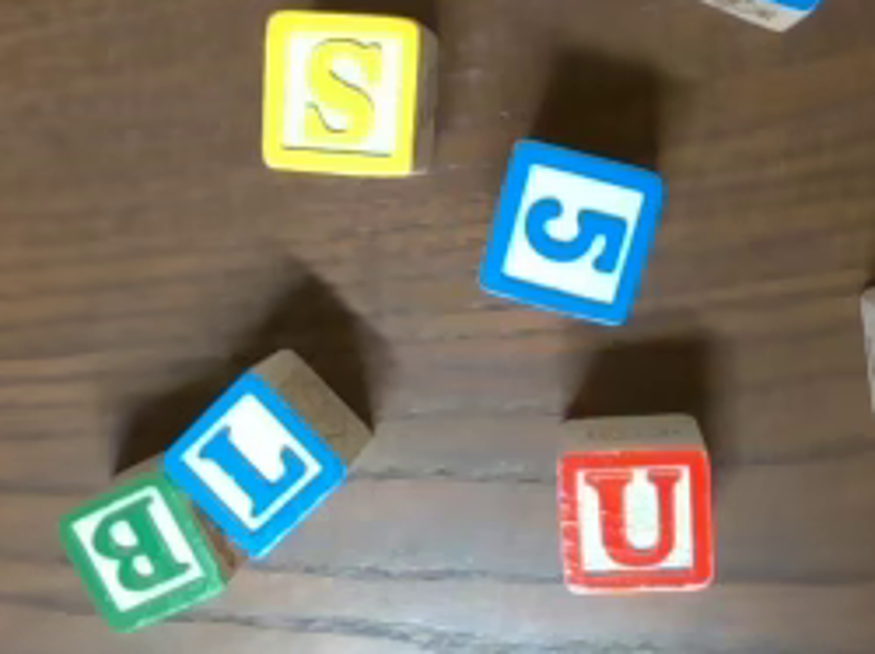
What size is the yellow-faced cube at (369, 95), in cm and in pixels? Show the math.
Actual span ≈ 3.2 cm
Endpoints: (268, 91), (432, 98)
Apparent span = √((432 - 268)² + (98 - 91)²) = 164 px
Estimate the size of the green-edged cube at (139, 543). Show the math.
Actual span ≈ 3.1 cm
Endpoints: (105, 493), (186, 611)
Apparent span = √((186 - 105)² + (611 - 493)²) = 143 px
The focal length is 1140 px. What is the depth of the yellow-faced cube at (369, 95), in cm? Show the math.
Distance from the camera = focal length · actual span / apparent span = 1140 · 3.2 / 164 = 22.2 cm
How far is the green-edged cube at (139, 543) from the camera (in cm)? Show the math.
Distance from the camera = focal length · actual span / apparent span = 1140 · 3.1 / 143 = 24.7 cm
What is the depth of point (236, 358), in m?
0.266
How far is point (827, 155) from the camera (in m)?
0.238
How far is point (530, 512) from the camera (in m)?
0.265
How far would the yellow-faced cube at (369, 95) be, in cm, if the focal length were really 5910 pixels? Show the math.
Distance from the camera = focal length · actual span / apparent span = 5910 · 3.2 / 164 = 115.3 cm
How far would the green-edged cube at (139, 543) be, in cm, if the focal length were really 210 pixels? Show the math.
Distance from the camera = focal length · actual span / apparent span = 210 · 3.1 / 143 = 4.6 cm
